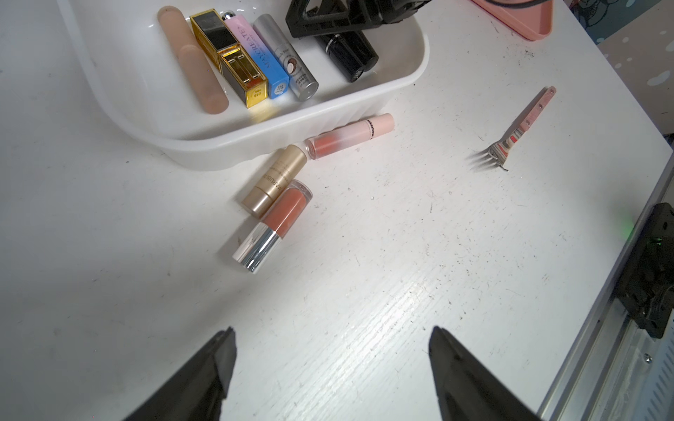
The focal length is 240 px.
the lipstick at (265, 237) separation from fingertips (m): 0.101
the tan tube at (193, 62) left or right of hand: left
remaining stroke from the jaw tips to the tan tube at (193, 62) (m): 0.159
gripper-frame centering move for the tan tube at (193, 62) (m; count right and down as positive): -0.114, -0.099
